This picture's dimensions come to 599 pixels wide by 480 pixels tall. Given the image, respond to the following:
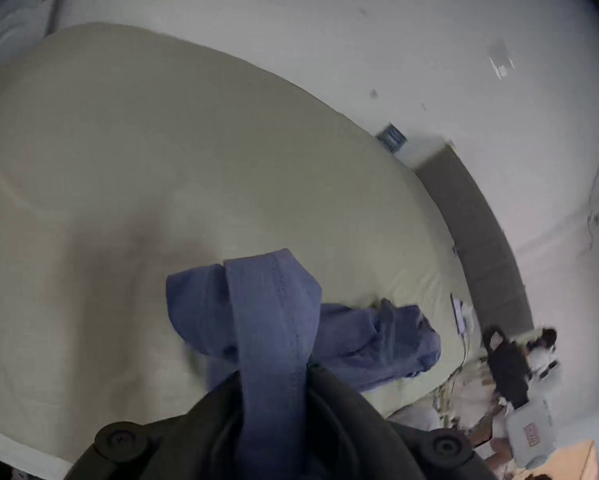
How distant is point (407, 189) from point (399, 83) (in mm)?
559

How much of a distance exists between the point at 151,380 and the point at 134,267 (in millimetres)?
120

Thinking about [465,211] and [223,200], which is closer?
[223,200]

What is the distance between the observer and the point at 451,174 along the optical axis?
1083 millimetres

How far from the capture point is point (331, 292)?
356 millimetres

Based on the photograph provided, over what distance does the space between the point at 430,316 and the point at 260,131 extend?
661 millimetres

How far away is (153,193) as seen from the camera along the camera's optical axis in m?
0.25

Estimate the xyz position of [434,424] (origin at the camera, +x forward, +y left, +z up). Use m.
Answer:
(0.358, -0.345, -0.442)

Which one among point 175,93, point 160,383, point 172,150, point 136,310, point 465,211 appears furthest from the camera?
point 465,211

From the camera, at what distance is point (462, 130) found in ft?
3.57

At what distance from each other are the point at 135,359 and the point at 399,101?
4.484 feet

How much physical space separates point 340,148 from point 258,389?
732 millimetres

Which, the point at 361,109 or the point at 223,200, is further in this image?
the point at 361,109

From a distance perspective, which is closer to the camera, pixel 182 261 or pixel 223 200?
pixel 182 261

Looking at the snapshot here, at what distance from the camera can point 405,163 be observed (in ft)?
4.41

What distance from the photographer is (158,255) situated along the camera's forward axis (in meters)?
0.22

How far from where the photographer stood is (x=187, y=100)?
0.38m

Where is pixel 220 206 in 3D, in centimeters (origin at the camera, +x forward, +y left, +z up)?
(30.5, 11.2, 5.0)

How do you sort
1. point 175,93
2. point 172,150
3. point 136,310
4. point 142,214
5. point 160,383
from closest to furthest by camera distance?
1. point 160,383
2. point 136,310
3. point 142,214
4. point 172,150
5. point 175,93

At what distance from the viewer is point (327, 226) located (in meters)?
0.43

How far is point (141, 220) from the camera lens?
22.5cm

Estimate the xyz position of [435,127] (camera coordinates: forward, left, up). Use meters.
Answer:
(1.100, -0.824, 0.696)

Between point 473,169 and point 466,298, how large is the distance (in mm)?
1148
